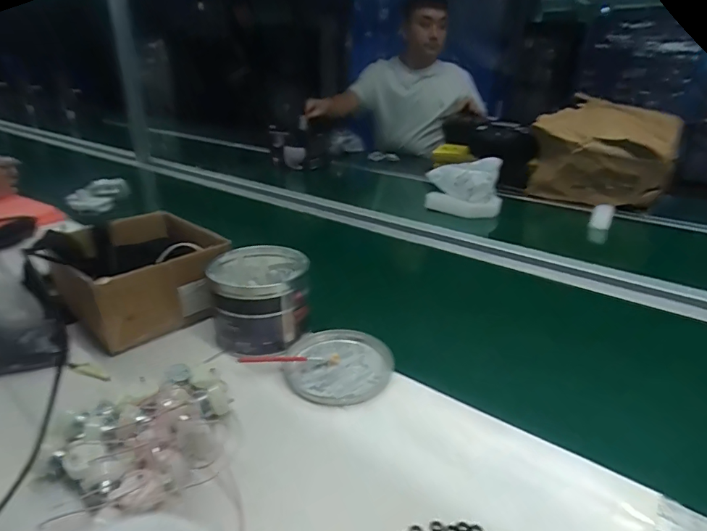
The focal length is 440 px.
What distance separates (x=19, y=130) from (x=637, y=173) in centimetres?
249.5

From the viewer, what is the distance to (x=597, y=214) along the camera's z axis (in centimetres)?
104.9

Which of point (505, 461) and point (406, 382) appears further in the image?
point (406, 382)

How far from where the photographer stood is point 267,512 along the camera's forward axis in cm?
37.8

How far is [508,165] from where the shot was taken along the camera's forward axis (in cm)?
131.4

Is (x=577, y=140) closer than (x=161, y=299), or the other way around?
(x=161, y=299)

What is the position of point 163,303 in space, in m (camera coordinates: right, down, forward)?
(-0.247, 0.049, 0.571)

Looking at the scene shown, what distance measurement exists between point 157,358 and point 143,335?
0.039m

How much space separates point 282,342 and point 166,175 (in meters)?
1.119

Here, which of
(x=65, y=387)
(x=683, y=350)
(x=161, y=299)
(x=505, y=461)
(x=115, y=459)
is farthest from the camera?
(x=683, y=350)

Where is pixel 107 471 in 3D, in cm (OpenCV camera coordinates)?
(-20.3, 17.0, 36.3)

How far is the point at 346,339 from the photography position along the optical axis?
0.581 m

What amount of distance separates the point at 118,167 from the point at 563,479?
166.3 cm

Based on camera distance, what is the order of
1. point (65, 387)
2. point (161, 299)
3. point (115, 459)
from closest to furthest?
point (115, 459), point (65, 387), point (161, 299)

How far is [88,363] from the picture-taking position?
527mm

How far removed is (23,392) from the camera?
0.497 m

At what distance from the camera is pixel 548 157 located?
119.2 centimetres

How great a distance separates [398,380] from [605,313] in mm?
471

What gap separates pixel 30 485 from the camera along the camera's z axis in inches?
14.91

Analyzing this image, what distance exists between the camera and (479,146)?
1402 mm

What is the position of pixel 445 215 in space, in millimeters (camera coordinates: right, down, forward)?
(240, -131, 1141)

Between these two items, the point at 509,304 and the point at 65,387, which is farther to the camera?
the point at 509,304

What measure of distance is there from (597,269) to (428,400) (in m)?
0.537
